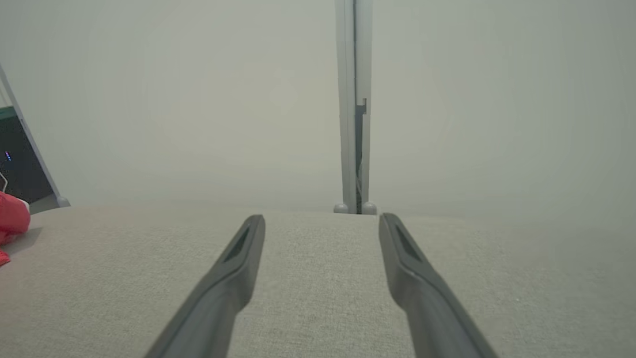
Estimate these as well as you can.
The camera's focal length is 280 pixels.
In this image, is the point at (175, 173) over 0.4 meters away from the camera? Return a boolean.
true
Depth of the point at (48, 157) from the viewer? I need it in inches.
35.6 inches
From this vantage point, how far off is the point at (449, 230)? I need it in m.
0.384 meters
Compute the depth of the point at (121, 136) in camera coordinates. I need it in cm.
81.5 centimeters
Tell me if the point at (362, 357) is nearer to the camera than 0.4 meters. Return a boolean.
true
